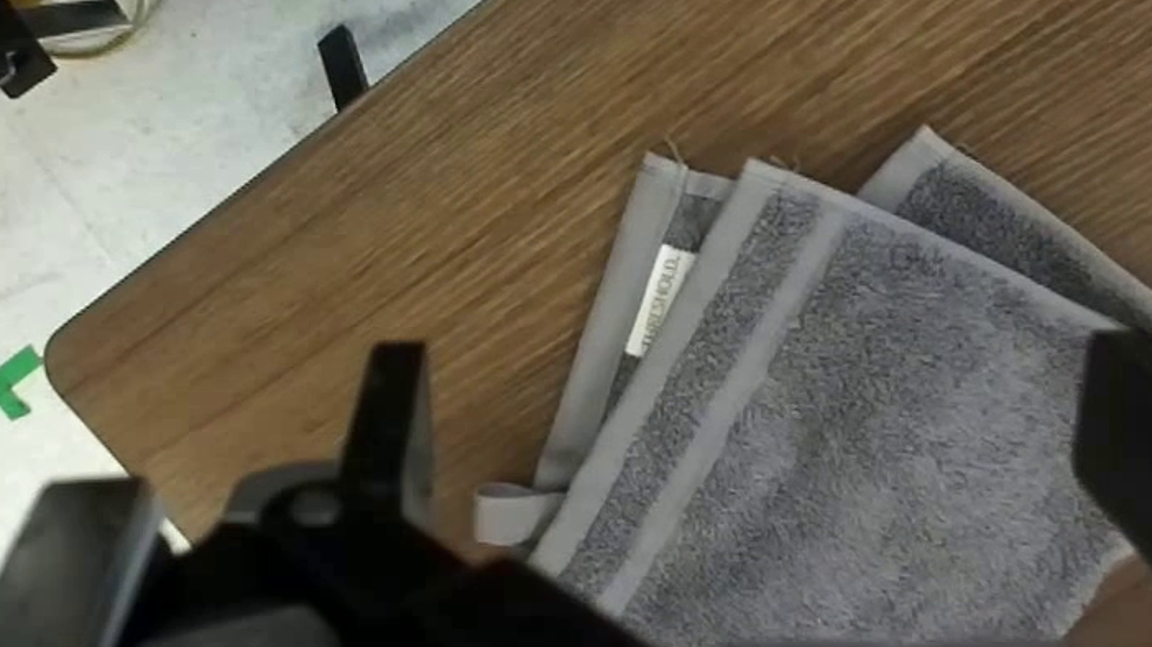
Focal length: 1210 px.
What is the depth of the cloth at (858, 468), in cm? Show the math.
Real span ≈ 17.3 cm
Edges: (649, 353), (1088, 594)
Apparent span = √((1088 - 649)² + (594 - 353)²) = 501 px
Distance from the camera = focal length · real span / apparent span = 1210 · 17.3 / 501 = 41.8 cm
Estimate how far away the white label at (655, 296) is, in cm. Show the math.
Real span ≈ 4.1 cm
Edges: (627, 354), (679, 249)
Apparent span = √((679 - 627)² + (354 - 249)²) = 117 px
Distance from the camera = focal length · real span / apparent span = 1210 · 4.1 / 117 = 42.4 cm
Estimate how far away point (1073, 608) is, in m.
0.419
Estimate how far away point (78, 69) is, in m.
1.091
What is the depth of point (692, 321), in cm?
40.1
